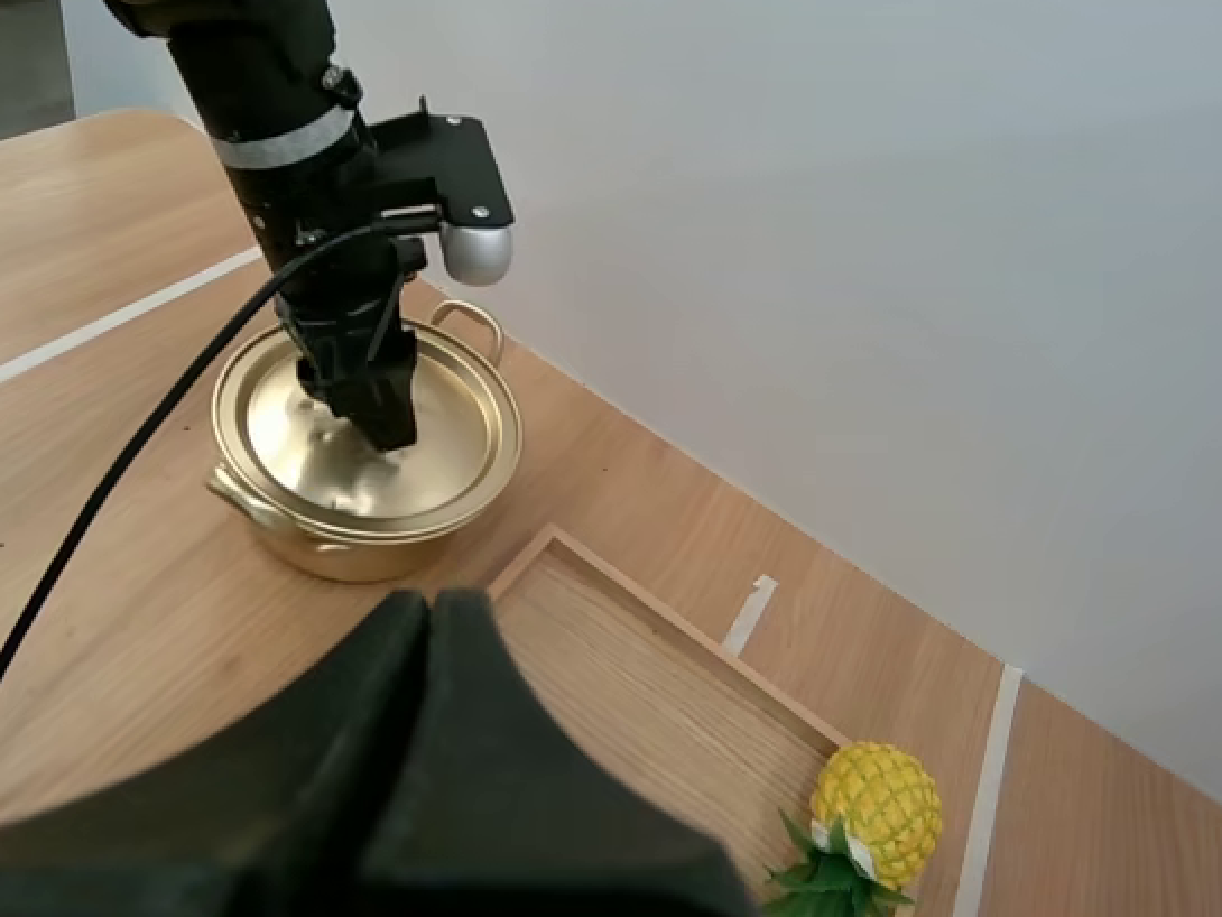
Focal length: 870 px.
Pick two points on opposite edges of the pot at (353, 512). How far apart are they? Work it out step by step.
Actual size ~ 17.5 cm
Opposite edges: (212, 472), (522, 423)
Apparent size = sqrt((522 - 212)**2 + (472 - 423)**2) = 314 px
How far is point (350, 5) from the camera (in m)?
0.612
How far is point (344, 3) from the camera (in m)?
0.614
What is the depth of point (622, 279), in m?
0.598
